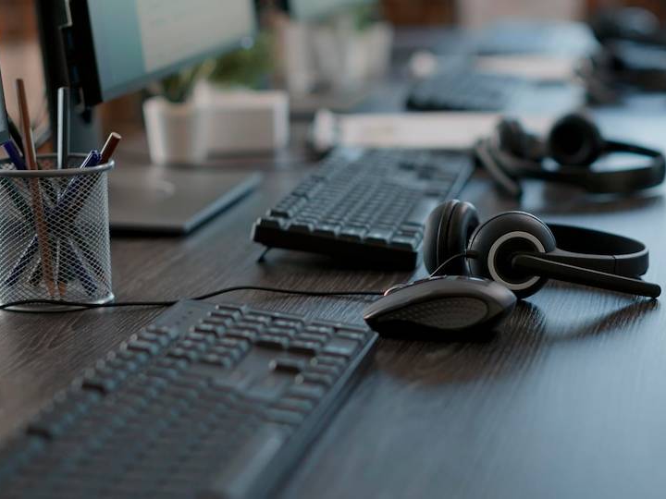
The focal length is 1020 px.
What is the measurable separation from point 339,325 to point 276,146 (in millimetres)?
832

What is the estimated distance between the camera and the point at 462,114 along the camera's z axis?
170 cm

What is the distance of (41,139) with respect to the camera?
1154 millimetres

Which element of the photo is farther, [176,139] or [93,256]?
[176,139]

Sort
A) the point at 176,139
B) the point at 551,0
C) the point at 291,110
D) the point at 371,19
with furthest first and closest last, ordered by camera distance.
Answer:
1. the point at 551,0
2. the point at 371,19
3. the point at 291,110
4. the point at 176,139

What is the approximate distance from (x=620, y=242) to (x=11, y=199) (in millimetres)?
548

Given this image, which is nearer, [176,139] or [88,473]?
[88,473]

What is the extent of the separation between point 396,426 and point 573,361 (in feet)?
0.55

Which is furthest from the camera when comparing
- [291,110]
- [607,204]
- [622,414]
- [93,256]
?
[291,110]

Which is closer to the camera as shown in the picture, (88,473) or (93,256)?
(88,473)

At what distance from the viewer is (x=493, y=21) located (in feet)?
10.9

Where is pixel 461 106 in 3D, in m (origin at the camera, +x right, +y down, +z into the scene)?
(0.22, -0.24, 1.74)

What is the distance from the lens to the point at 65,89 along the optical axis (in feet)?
3.11

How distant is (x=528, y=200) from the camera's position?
3.99 ft

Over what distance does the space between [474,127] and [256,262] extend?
2.18 ft

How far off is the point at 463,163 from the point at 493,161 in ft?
0.18

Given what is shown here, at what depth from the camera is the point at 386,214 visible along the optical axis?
1.05m

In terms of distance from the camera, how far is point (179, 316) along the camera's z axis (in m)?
0.77

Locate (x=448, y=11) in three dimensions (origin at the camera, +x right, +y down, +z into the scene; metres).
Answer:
(0.44, -0.92, 3.92)

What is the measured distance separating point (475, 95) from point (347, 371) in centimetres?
120

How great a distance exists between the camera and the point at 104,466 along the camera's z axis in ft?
1.81

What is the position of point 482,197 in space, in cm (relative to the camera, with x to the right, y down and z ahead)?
(18, -6, 123)

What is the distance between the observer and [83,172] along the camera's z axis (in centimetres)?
84
